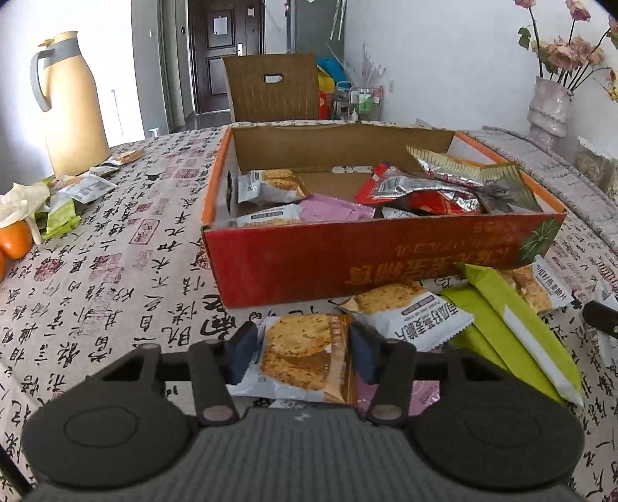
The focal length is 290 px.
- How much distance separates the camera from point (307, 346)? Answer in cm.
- Estimated at 13.9cm.
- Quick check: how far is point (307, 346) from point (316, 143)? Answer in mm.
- About 285mm.
